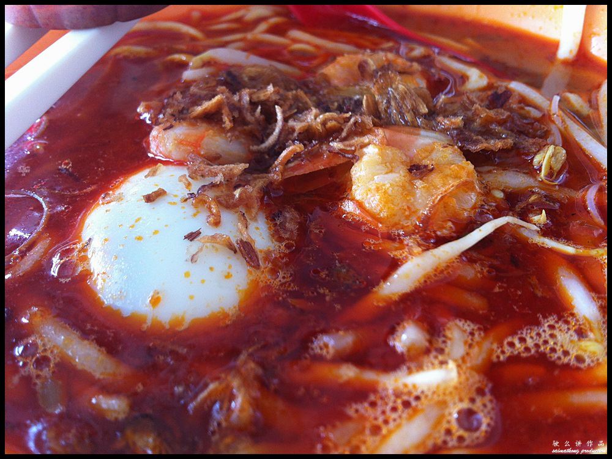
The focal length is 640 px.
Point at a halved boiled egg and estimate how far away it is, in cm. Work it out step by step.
Pixel: (165, 253)
Edge pixels: (84, 223), (250, 280)
Size in the image = √((250 − 84)² + (280 − 223)²) = 176 px
Real size ≈ 4.8 cm
Depth = focal length × real size / size in the image = 640 × 4.8 / 176 = 17.5 cm
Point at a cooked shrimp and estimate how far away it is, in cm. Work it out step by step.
Pixel: (415, 185)
Edge pixels: (350, 174), (479, 194)
Size in the image = √((479 − 350)² + (194 − 174)²) = 131 px
Real size ≈ 3.8 cm
Depth = focal length × real size / size in the image = 640 × 3.8 / 131 = 18.6 cm
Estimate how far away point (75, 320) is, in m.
0.169
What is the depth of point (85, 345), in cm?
16.3
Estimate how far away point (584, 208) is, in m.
0.199
